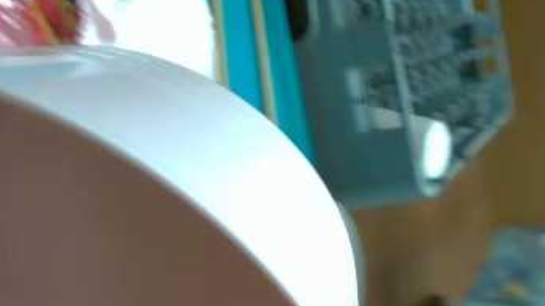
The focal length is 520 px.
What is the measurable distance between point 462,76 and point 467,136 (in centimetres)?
17.5

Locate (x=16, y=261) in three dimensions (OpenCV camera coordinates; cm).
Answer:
(-6.4, 2.8, 14.2)

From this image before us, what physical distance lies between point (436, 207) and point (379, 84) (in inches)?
14.82

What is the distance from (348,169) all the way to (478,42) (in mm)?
477

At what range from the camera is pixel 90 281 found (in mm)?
148

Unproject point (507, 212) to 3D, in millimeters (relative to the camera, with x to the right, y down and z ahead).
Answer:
(482, 120, 1007)

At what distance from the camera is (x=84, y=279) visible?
0.148 meters

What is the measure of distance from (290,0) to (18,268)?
1.261 ft

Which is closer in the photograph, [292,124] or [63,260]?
[63,260]

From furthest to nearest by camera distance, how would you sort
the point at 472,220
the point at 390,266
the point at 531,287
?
the point at 531,287 → the point at 472,220 → the point at 390,266

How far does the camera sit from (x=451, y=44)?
80.1 centimetres

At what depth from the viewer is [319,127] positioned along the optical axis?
0.498 meters

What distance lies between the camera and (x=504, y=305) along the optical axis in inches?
41.68

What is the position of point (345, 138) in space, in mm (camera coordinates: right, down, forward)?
(69, -13, 487)

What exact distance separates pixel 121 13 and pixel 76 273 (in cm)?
19.9

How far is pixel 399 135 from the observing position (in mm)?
460

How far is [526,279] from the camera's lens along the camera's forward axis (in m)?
1.017

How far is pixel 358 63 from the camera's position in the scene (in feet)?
1.530

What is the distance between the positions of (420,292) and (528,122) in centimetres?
48.4

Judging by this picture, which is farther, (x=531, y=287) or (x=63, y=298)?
(x=531, y=287)

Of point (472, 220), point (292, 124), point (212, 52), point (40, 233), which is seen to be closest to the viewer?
point (40, 233)

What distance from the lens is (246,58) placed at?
43.6 cm

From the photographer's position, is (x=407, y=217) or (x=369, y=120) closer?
(x=369, y=120)
